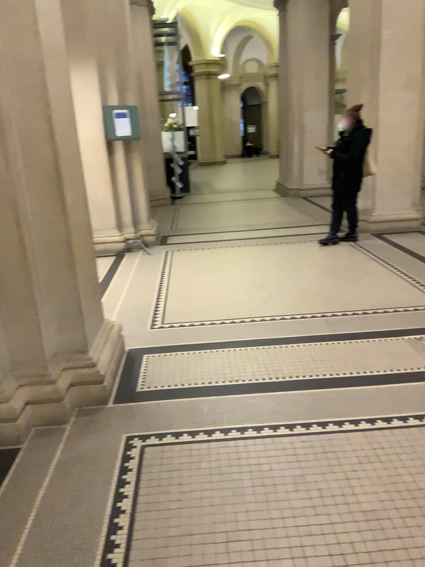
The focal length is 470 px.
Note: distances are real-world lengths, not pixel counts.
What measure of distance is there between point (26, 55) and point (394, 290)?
3.32m

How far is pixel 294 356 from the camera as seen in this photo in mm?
3045

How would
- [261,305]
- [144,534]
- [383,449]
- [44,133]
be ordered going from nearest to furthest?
[144,534], [383,449], [44,133], [261,305]

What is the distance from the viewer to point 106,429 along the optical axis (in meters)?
2.38

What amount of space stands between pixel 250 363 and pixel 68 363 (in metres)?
1.12

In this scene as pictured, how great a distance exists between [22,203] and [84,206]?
0.40 m

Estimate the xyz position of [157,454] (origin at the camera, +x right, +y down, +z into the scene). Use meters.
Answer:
(-0.25, 0.82, 2.17)

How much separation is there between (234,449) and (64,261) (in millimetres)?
1343

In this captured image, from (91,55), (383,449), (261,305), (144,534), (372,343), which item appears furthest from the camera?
(261,305)

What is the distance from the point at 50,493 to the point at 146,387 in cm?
89

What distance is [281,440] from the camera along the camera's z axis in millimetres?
2195

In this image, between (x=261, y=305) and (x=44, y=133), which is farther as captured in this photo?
(x=261, y=305)

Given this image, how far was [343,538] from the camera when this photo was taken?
1670 millimetres

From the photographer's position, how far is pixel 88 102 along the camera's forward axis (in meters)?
2.82

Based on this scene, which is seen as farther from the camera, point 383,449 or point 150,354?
point 150,354

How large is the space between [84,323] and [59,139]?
1.00 meters

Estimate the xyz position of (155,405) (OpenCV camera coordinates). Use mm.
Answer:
(-312, 705, 2574)

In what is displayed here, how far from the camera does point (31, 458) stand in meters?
2.19

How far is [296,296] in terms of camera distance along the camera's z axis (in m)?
4.09

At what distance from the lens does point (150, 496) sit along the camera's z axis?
1.92 m

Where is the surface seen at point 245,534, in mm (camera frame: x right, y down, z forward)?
(125, 941, 1716)

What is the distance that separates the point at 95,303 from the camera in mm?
2666

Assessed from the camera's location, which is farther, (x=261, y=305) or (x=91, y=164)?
(x=261, y=305)
